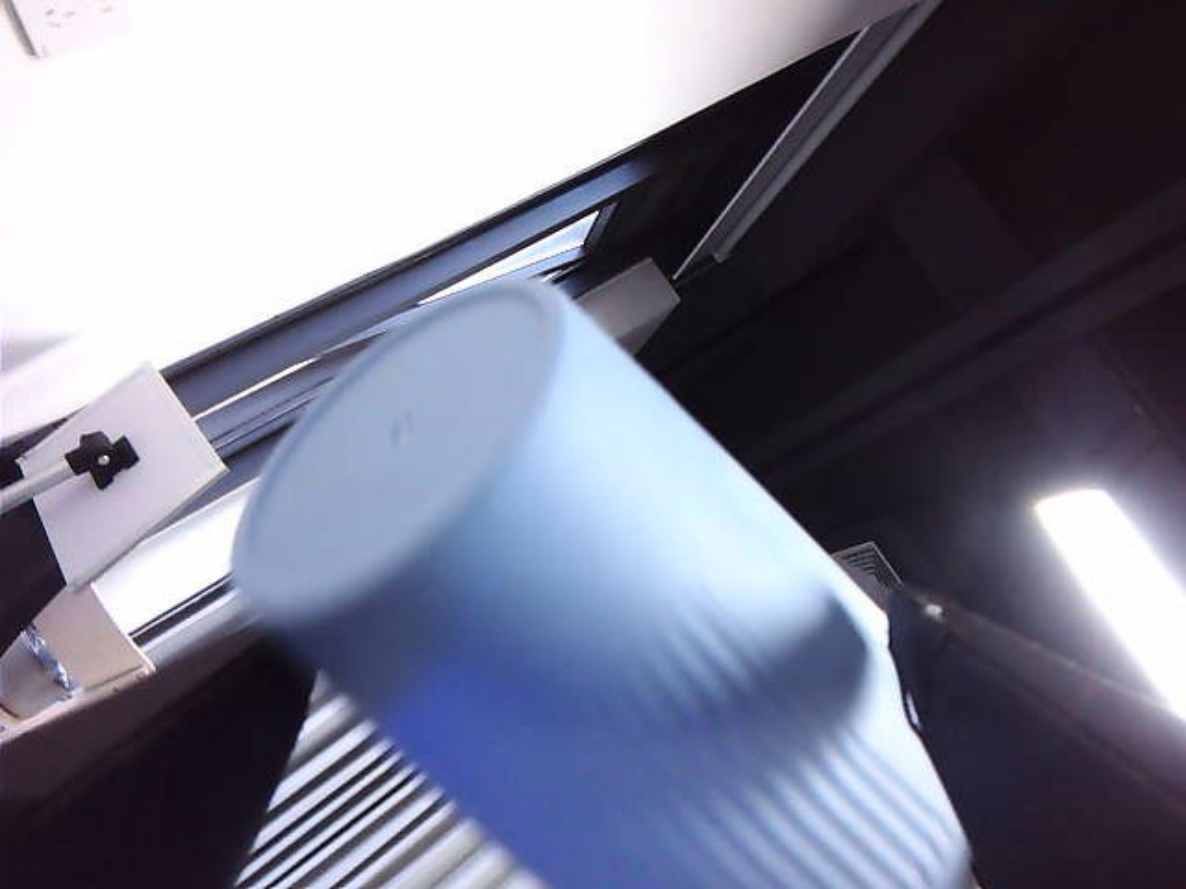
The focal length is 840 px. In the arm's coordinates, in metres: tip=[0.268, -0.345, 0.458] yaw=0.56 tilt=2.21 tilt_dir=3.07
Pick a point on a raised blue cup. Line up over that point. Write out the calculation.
Raised blue cup: at (555, 595)
Spot straight below the gripper: (432, 759)
Error right in the image ≈ 0.005 m
Error up in the image ≈ -0.027 m (measured in the arm's xy plane; from this camera angle, the point appears above the landing spot)
Image right, in the arm's axes = (cos(yaw), sin(yaw)) = (cos(0.56), sin(0.56)) = (0.847, 0.531)
Image up, in the arm's axes = (-sin(yaw), cos(yaw)) = (-0.531, 0.847)
Move = error right · image right + error up · image up = 0.005 · (0.847, 0.531) + (-0.027) · (-0.531, 0.847) = (0.019, -0.020) m
Target = tip + move = (0.268, -0.345) + (0.019, -0.020) = (0.287, -0.365) m
Distance to move = √(0.019² + (-0.020)²) = 0.028 m
Lined up already (within 0.02 m)? 0.028 ≥ 0.02, so no
